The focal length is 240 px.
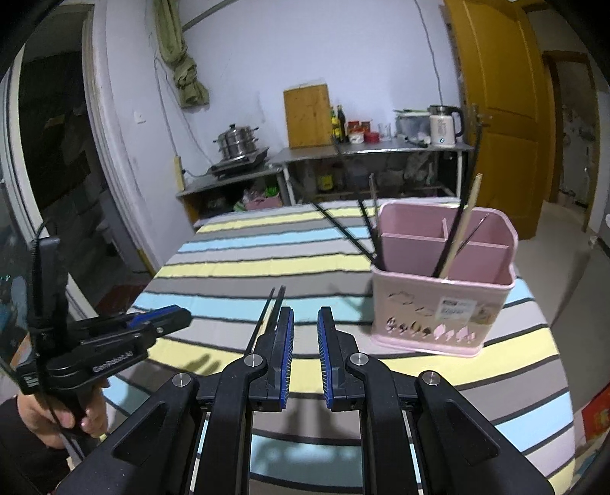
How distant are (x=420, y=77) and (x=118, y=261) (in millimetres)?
3521

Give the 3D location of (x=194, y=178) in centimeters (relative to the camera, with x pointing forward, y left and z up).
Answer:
(148.3, 77.3, 55.1)

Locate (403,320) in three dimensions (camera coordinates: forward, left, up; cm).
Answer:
(22.3, -10.5, -6.8)

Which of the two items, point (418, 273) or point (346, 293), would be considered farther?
point (346, 293)

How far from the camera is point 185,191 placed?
1.341 meters

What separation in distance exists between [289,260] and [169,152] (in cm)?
133.0

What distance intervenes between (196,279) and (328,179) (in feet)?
4.154

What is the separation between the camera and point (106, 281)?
6.375 feet

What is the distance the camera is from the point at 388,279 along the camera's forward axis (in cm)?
20.0

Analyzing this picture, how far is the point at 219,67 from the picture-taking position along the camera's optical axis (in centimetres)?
123.1

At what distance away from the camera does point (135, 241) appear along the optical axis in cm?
123.4

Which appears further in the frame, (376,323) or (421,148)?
(421,148)

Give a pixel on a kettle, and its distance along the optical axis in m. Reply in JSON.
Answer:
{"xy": [444, 126], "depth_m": 0.917}

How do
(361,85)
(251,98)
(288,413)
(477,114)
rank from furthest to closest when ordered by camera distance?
(251,98) > (361,85) > (477,114) > (288,413)

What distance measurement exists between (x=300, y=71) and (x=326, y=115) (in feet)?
1.279

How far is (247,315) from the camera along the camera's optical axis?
1.116 ft

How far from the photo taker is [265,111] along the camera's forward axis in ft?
4.663

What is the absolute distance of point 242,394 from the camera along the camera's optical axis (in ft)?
0.200
